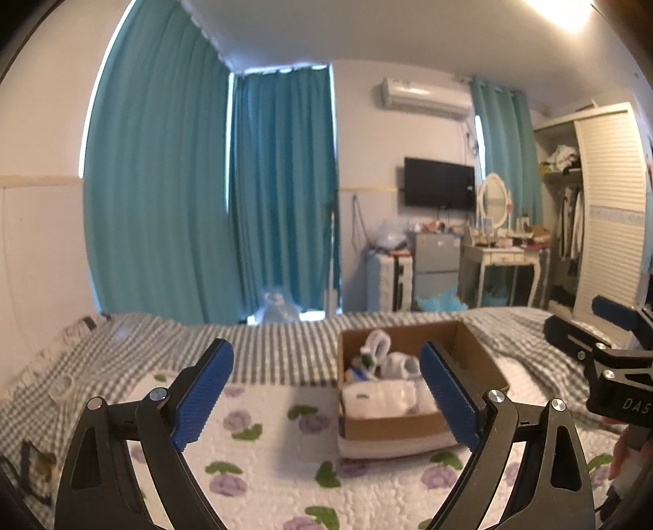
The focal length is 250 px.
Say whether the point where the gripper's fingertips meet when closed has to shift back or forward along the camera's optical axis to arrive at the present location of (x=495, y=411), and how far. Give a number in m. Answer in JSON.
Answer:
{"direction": "back", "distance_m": 0.073}

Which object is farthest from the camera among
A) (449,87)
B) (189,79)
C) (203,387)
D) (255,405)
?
(449,87)

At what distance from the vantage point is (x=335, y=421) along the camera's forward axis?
0.320 m

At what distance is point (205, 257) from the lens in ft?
4.822

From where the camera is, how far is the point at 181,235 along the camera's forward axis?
1.193m

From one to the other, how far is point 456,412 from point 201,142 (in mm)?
1781

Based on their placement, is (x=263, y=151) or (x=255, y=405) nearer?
(x=255, y=405)

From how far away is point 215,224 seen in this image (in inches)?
64.46

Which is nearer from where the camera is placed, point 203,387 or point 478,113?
point 203,387

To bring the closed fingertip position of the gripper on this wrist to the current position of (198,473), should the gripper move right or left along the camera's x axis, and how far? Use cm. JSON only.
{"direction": "left", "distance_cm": 15.3}

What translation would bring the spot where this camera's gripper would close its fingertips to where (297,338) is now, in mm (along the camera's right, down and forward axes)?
(-57, 105, 394)

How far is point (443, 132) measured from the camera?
5.846ft

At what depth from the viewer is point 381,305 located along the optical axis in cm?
174.0

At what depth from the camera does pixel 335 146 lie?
1887mm

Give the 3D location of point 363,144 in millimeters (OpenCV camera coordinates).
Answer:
(323, -1057, 1860)

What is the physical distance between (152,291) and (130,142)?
664 millimetres

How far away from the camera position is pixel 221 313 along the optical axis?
165.9 cm

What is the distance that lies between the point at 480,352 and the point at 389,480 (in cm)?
21.8

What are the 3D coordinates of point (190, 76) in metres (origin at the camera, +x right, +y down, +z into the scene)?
(-0.821, -1.213, 1.025)

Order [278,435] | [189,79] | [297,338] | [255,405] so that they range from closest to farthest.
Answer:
[278,435] → [255,405] → [297,338] → [189,79]

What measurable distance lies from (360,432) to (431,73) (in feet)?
8.834

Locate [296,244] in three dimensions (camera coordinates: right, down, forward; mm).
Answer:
(-226, -237, 2054)

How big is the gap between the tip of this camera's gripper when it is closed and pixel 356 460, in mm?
241

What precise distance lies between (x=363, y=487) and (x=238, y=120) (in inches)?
93.48

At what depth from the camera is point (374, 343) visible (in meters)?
0.367

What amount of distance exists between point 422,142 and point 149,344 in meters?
2.237
